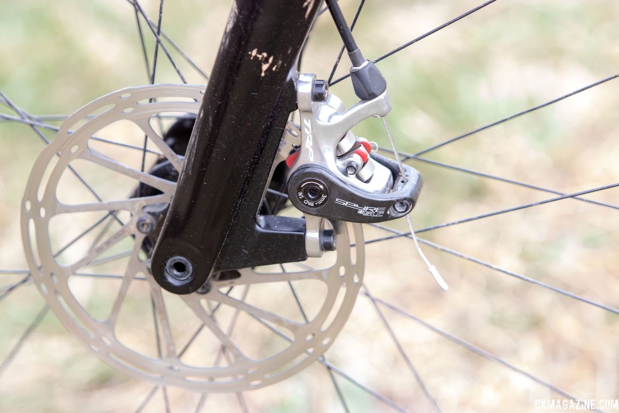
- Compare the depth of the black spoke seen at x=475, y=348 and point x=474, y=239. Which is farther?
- That's point x=474, y=239.
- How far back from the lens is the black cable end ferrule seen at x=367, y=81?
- About 39.8 cm.
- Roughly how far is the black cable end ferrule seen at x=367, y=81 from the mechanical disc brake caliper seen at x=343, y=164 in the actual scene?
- It comes to 3.7 cm.
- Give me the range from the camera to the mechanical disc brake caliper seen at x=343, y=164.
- The mechanical disc brake caliper seen at x=343, y=164 sits about 41.3 cm away.
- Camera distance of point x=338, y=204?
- Its depth is about 41.1 cm.
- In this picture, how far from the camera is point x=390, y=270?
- It's 71.8 cm away.
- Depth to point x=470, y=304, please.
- Point x=470, y=304 sits about 69.4 cm away.
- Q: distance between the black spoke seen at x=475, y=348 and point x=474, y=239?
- approx 17.6 cm
